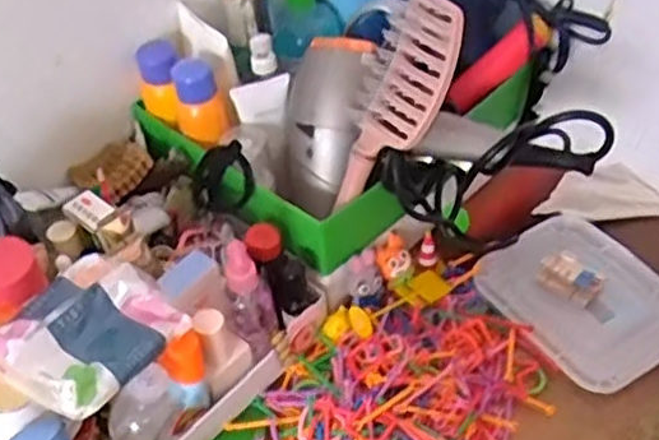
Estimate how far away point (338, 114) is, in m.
0.610
